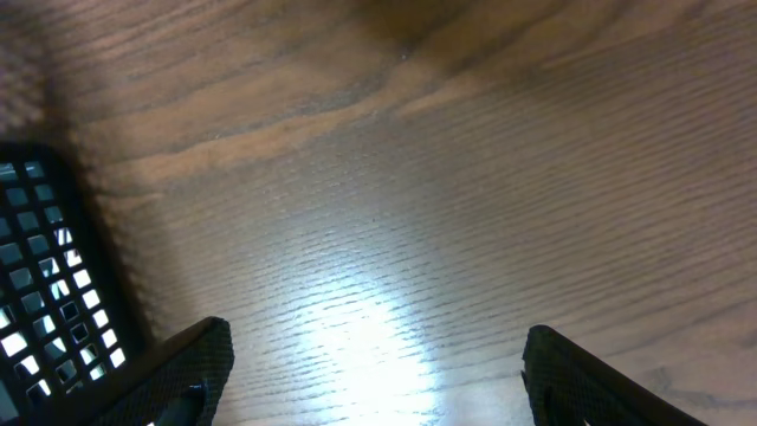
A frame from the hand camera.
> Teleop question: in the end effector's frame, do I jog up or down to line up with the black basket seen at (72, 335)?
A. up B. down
B. down
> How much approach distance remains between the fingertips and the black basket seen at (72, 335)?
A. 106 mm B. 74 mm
B. 74 mm
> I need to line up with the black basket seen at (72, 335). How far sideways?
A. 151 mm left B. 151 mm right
A. 151 mm left
